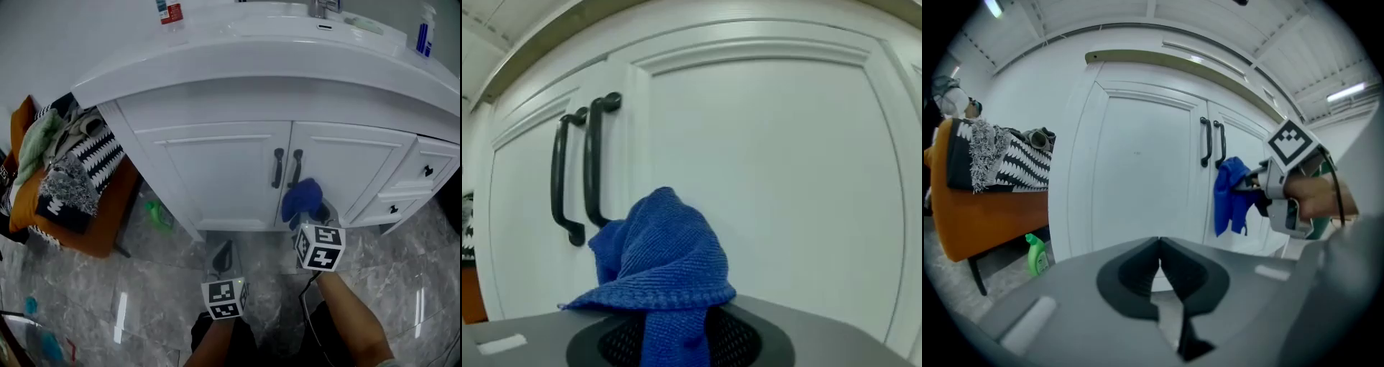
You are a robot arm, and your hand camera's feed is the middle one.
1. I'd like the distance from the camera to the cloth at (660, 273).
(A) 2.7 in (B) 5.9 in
(A) 2.7 in
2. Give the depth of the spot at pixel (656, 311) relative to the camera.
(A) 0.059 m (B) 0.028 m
(A) 0.059 m
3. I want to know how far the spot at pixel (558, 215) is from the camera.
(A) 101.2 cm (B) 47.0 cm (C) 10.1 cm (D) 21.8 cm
(C) 10.1 cm
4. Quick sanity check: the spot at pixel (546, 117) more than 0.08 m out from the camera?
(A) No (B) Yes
(B) Yes
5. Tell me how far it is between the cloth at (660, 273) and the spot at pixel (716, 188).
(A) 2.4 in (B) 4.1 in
(A) 2.4 in
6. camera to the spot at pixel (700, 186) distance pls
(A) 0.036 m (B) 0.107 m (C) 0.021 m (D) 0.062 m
(B) 0.107 m
